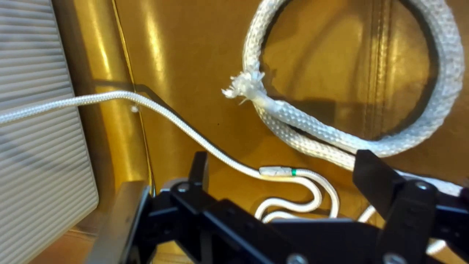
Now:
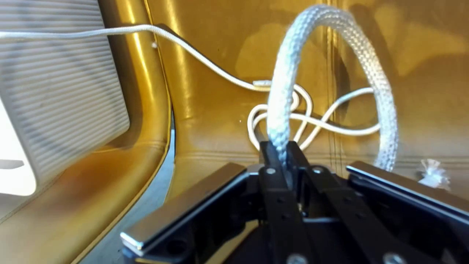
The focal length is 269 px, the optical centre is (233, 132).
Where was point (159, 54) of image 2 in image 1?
[141, 119]
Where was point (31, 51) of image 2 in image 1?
out of view
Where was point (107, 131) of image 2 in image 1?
[65, 220]
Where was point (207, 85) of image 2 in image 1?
hidden
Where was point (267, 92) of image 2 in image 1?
[279, 183]
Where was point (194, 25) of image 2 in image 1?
[188, 91]
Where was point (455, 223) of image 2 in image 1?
on the gripper
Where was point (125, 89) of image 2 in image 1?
[95, 159]
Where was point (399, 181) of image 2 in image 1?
on the gripper
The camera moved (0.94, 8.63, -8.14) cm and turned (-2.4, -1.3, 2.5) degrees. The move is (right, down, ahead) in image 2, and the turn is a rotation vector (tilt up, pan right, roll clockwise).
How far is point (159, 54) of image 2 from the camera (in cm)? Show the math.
Same point in image 1: (141, 119)
Lens distortion: small
Without the rotation = (141, 119) rotated by (2.4, 1.3, -2.5) degrees = (147, 112)
Disparity in y = 112 - 54 = 58 px
Pixels from centre = 112 - 132 = -20 px
Depth = (focal length · move down - pixels from centre · move ahead) / disparity = (269 · 8.63 - (-20) · (-8.14)) / 58 = (2321.47 - 162.8) / 58 = 2158.67 / 58 = 37.2 cm
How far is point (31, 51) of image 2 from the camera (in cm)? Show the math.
Same point in image 1: out of view, so can't triangulate
Depth ≈ 26.2 cm
